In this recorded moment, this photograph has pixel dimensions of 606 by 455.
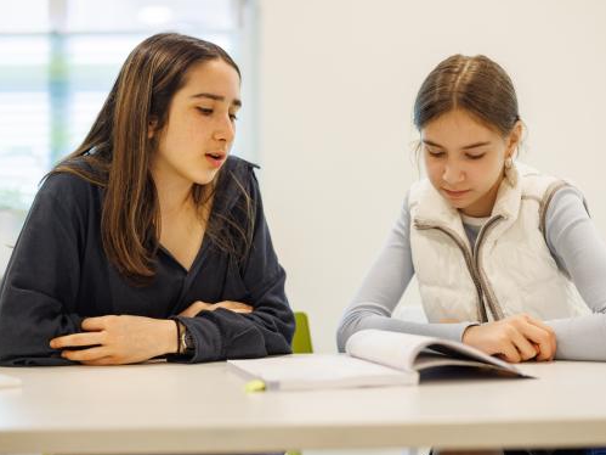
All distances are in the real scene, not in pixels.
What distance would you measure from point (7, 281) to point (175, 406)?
595mm

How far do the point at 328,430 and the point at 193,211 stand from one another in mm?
904

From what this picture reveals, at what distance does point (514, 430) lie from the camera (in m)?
0.87

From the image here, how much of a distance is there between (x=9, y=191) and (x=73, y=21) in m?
0.68

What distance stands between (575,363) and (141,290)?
752mm

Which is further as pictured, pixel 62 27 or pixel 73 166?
pixel 62 27

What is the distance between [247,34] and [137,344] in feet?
6.75

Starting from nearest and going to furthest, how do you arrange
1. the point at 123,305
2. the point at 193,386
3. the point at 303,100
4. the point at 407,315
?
the point at 193,386 < the point at 123,305 < the point at 407,315 < the point at 303,100

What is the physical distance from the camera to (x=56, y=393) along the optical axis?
1.11 meters

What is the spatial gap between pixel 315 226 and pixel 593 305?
67.5 inches

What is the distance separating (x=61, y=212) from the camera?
153 cm

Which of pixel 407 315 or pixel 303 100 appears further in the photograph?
pixel 303 100

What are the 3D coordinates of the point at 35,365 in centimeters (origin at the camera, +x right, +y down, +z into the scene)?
(-42, 22, 142)

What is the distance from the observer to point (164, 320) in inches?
58.2

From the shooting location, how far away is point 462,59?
175 cm

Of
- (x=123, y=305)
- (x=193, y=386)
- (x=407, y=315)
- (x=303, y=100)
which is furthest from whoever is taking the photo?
(x=303, y=100)

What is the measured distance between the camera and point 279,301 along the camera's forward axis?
5.46 feet

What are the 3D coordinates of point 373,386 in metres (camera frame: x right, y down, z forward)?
(0.09, 0.20, 1.12)

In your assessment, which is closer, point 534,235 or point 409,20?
point 534,235

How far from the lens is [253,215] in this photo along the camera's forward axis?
5.66 ft

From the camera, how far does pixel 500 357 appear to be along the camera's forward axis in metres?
1.42

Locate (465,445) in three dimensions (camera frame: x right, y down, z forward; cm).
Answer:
(16, 21, 87)

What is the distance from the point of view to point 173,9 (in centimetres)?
337
